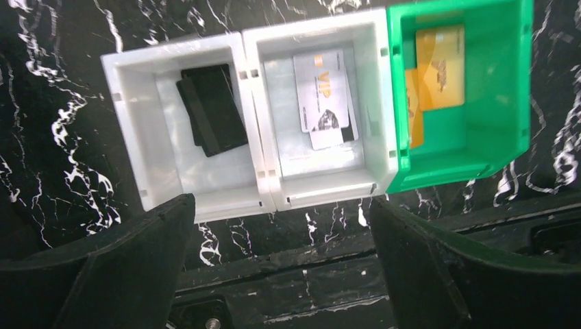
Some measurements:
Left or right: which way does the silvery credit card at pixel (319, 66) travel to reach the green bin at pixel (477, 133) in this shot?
right
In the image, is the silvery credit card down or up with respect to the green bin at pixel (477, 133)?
up
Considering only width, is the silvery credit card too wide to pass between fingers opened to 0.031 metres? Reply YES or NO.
YES
